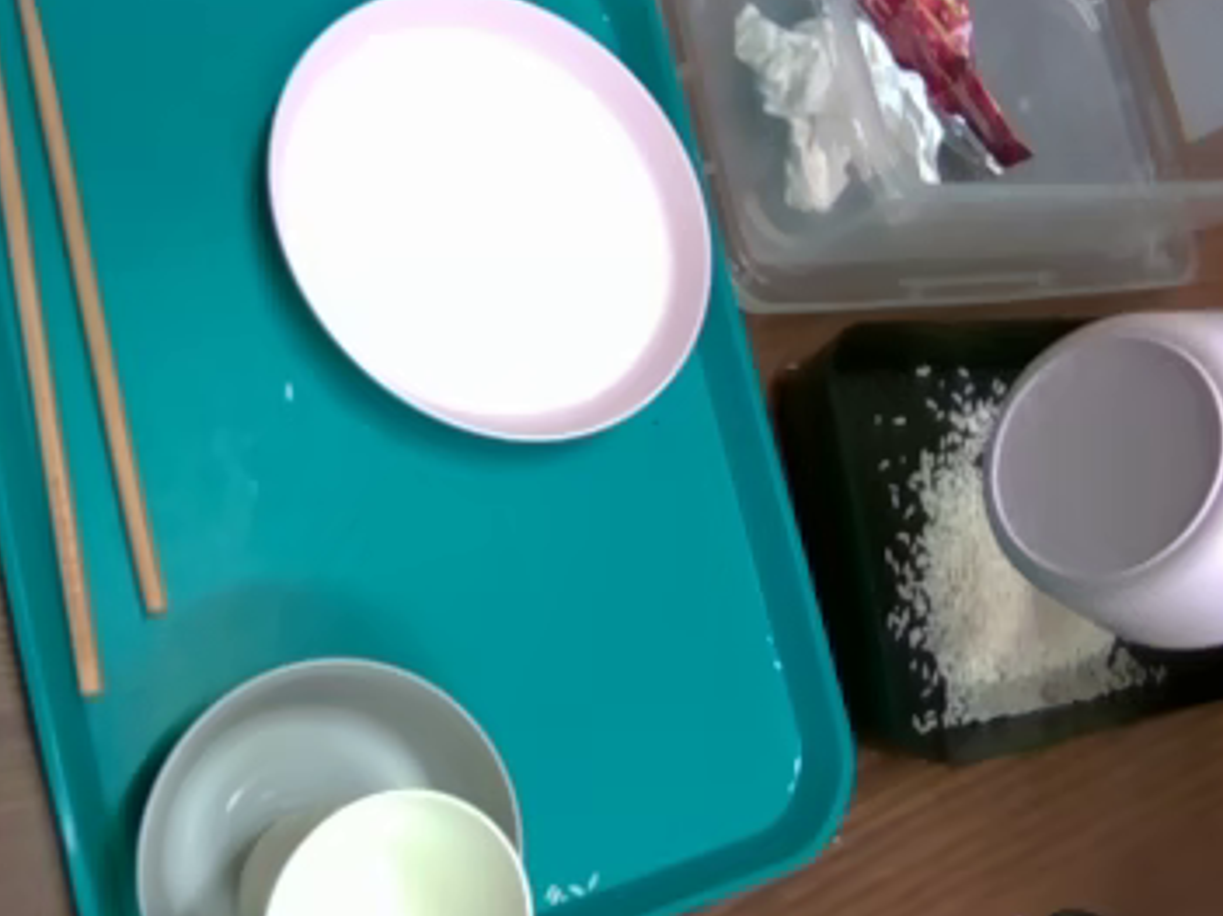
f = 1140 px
Q: the large white plate at 486,182 how wide
[centimeters]
A: 18.5 centimetres
Q: dist the small white cup at 385,879 to the wooden chopstick at 29,12? [centimeters]
A: 31.9 centimetres
Q: Which one is more distant from the lens: the wooden chopstick at 29,12 or the small white cup at 385,879?
A: The wooden chopstick
